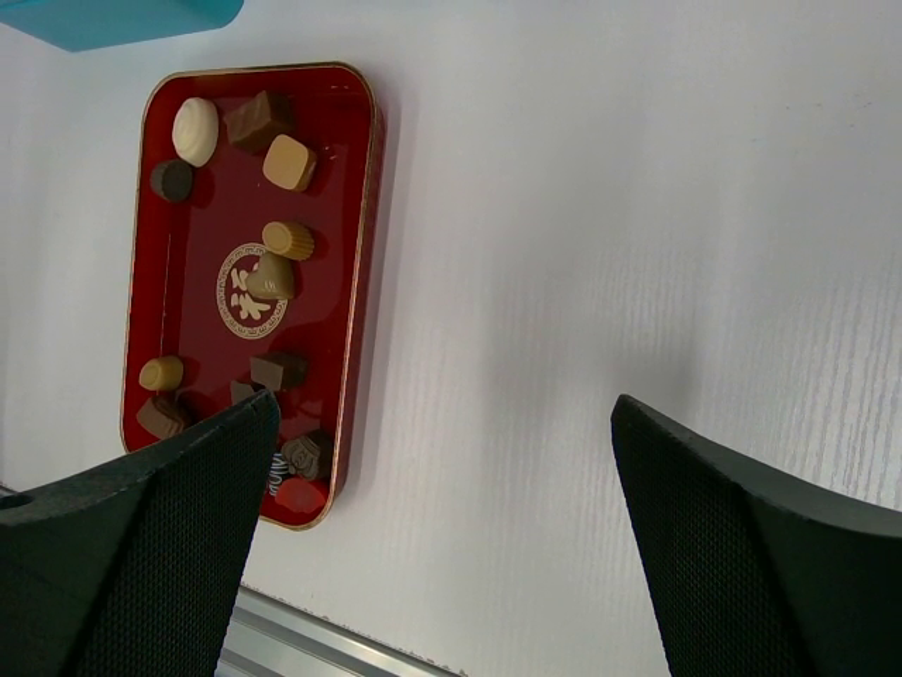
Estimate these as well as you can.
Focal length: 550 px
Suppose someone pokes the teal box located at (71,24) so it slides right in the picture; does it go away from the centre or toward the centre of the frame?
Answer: toward the centre
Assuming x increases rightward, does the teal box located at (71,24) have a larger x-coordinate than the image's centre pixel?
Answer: no
